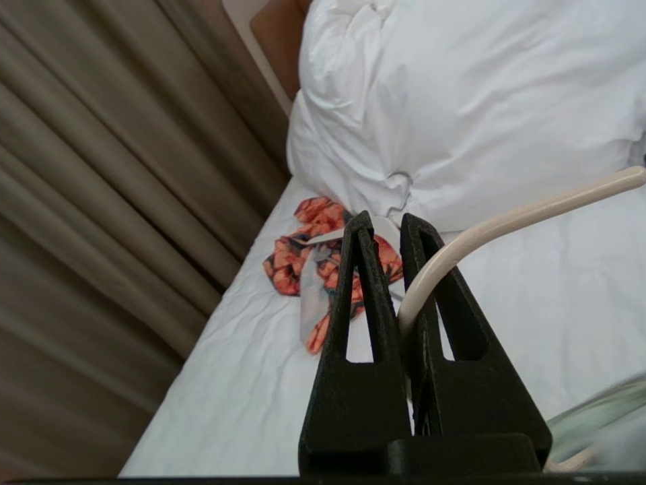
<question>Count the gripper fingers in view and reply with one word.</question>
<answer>Two</answer>
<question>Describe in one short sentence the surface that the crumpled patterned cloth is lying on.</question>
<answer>It is lying on a bed with white bedding.</answer>
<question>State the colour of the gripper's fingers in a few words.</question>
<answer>Black.</answer>
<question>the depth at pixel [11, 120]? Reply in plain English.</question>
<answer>It's about 1.28 m away.</answer>
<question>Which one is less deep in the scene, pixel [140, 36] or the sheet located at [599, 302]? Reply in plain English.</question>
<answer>That would be the sheet located at [599, 302].</answer>
